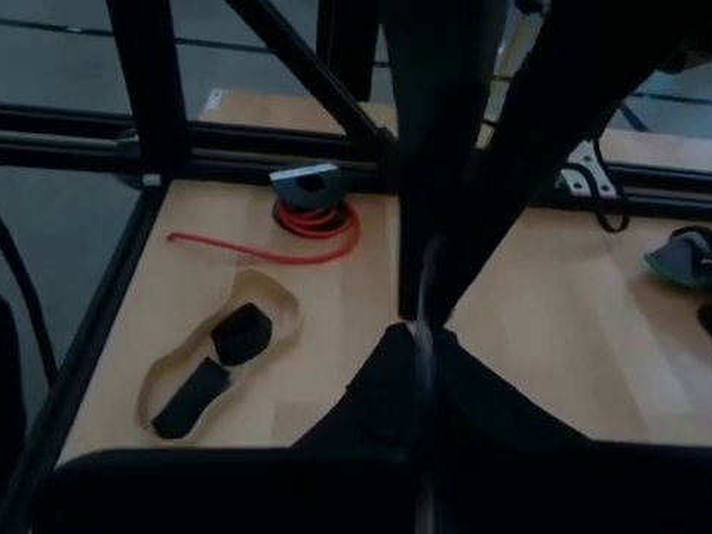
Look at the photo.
Input: Range to pixel [28, 224]?
Output: 1342 mm
Input: Which one's further back, pixel [608, 165] or pixel [530, 362]?
Output: pixel [608, 165]
Input: Is pixel [597, 214] at less than 200 mm from the camera? Write 1 for yes and 0 for no.
Output: 0
